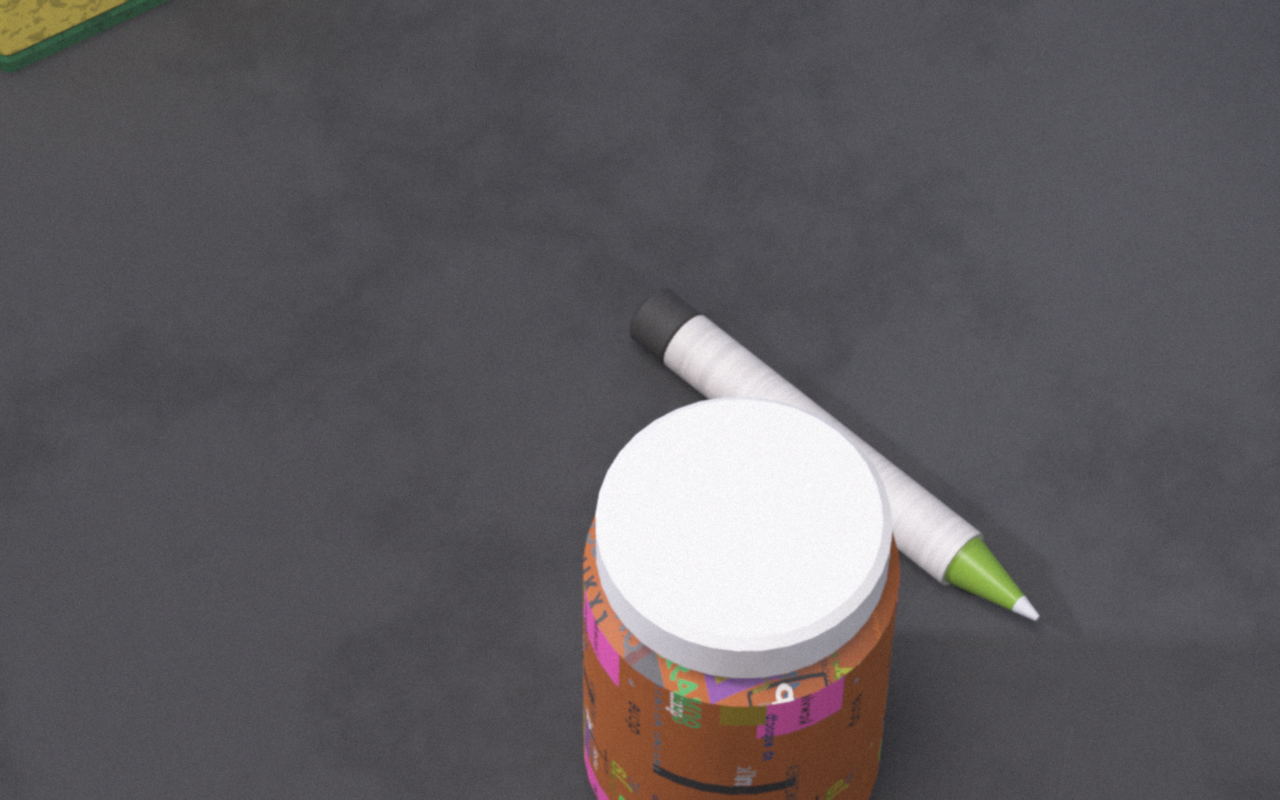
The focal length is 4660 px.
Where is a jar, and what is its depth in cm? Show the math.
Location: (738, 610)
Opposite edges: (583, 598), (897, 598)
Size in the image = 897 - 583 = 314 px
Real size ~ 6.3 cm
Depth = focal length * real size / size in the image = 4660 * 6.3 / 314 = 93.5 cm
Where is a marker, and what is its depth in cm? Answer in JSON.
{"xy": [910, 502], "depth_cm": 103.0}
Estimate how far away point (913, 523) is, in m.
1.03
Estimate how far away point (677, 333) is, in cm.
105.4
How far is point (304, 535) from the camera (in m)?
1.04
